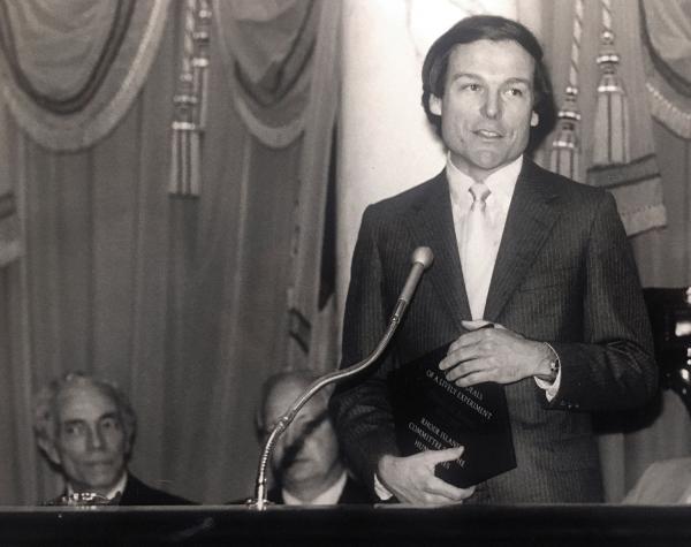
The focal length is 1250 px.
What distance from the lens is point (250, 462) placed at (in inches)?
172

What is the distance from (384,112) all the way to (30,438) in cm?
168

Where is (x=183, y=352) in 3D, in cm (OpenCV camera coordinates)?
(-57, 28, 444)

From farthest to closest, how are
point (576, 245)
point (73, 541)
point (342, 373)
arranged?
point (576, 245) → point (342, 373) → point (73, 541)

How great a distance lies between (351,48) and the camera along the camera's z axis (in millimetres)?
4355

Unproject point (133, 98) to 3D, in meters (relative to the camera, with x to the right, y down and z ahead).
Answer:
(-0.76, -0.63, 4.48)

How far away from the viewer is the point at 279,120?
445 cm

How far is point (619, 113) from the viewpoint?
4336 millimetres

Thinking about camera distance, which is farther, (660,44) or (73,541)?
(660,44)

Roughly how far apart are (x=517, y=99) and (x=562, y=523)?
205 centimetres

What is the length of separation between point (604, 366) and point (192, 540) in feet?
6.14

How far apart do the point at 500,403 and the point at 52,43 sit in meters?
2.04

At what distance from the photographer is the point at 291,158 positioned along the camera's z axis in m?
4.45

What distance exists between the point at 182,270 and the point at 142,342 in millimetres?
294

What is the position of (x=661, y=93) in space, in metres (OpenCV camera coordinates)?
(1.10, -0.63, 4.38)

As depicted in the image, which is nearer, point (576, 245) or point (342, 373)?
point (342, 373)

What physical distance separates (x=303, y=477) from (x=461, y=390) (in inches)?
26.5

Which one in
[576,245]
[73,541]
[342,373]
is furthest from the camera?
[576,245]

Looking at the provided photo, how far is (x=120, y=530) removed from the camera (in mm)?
2523

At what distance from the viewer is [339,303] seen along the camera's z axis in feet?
14.2

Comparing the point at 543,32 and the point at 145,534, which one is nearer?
the point at 145,534

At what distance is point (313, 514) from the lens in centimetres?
251

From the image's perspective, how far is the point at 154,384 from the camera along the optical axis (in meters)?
4.43
